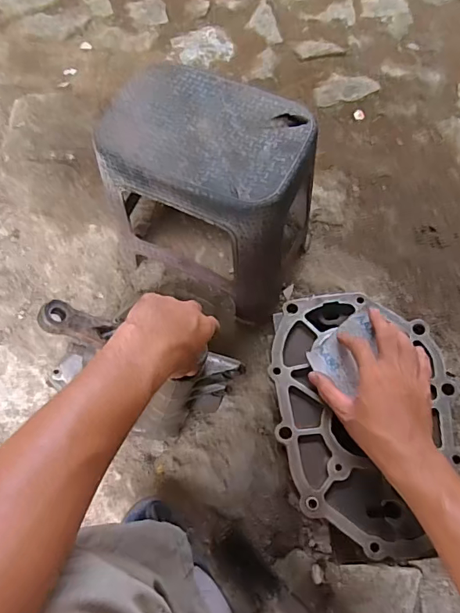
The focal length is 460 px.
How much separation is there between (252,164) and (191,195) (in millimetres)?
87

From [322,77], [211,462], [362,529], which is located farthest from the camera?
[322,77]

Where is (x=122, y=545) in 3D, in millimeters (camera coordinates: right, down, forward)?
(-98, 218, 416)

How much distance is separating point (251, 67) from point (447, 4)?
0.497 m

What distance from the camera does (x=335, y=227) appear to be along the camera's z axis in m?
0.886

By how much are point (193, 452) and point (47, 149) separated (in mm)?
686

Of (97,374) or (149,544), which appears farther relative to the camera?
(149,544)

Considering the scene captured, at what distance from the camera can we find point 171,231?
2.888 feet

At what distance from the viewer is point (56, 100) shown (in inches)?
39.48

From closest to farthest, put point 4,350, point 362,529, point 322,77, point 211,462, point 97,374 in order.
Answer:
point 97,374 → point 362,529 → point 211,462 → point 4,350 → point 322,77

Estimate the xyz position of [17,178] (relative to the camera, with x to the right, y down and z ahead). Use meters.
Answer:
(-0.437, -0.264, 0.932)

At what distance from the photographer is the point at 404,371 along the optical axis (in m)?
0.466

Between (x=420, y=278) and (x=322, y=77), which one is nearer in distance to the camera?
(x=420, y=278)

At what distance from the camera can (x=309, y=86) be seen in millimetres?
1031

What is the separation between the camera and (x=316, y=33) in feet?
3.546

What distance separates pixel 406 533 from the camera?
1.440ft

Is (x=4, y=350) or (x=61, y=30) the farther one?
(x=61, y=30)

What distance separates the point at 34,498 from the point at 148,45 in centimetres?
112.0

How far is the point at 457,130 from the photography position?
3.131 ft

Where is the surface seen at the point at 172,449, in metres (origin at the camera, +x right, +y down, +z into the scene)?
(-0.090, 0.224, 0.716)

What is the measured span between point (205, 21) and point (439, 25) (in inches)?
21.53

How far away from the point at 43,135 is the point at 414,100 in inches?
31.33

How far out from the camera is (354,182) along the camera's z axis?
0.924 meters
